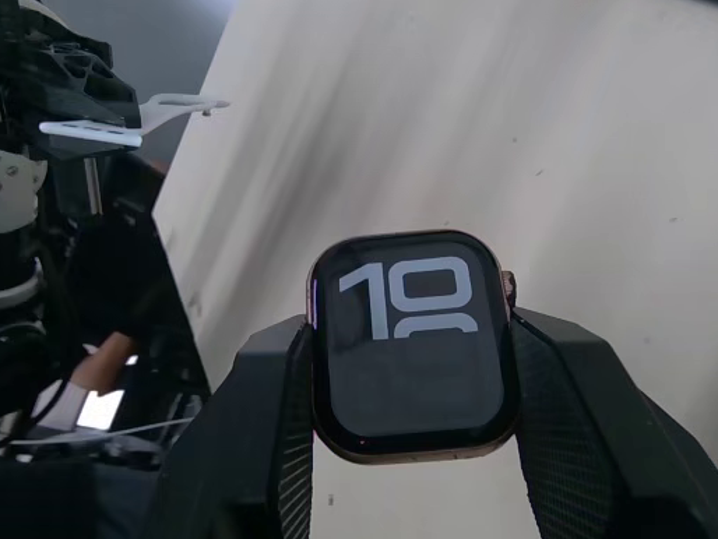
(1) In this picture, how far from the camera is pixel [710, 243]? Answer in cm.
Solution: 13.2cm
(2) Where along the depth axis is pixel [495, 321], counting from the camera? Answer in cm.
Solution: 9.3cm
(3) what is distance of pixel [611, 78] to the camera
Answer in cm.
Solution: 17.1cm
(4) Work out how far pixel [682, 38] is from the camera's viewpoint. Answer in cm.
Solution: 15.5cm
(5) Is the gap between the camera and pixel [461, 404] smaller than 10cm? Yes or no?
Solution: Yes
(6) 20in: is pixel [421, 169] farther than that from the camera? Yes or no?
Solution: No
